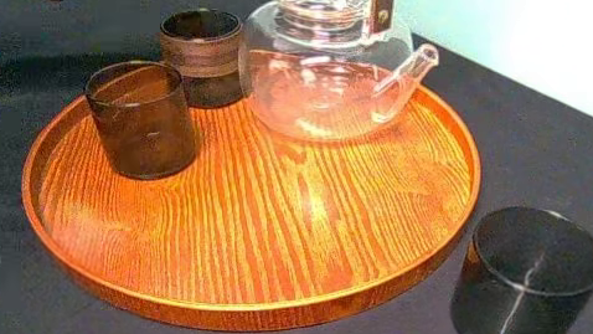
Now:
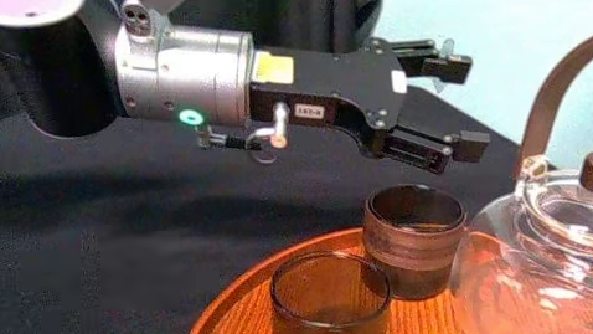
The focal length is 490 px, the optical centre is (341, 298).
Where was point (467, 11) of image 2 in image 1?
out of view
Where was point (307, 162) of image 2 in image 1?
[107, 17]
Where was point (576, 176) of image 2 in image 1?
out of view
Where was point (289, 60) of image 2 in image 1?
out of view
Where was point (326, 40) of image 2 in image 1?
out of view
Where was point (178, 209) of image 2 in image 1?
out of view
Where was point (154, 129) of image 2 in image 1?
out of view
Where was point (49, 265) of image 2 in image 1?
out of view
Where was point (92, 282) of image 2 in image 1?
out of view
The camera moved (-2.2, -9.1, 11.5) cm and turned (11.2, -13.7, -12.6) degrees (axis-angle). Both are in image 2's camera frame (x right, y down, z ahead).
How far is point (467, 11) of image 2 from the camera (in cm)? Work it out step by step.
Match in image 1: out of view, so can't triangulate
Estimated depth ≈ 66.8 cm
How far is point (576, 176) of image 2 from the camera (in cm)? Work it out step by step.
Match in image 1: out of view, so can't triangulate
Estimated depth ≈ 28.5 cm
